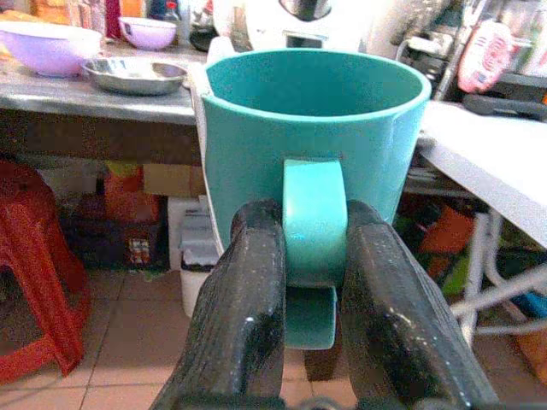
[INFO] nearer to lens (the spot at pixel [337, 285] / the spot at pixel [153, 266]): The spot at pixel [337, 285].
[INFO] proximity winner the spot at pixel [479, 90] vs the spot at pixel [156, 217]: The spot at pixel [479, 90].
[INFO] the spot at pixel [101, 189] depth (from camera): 46.0 inches.
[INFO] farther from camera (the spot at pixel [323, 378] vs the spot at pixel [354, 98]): The spot at pixel [323, 378].
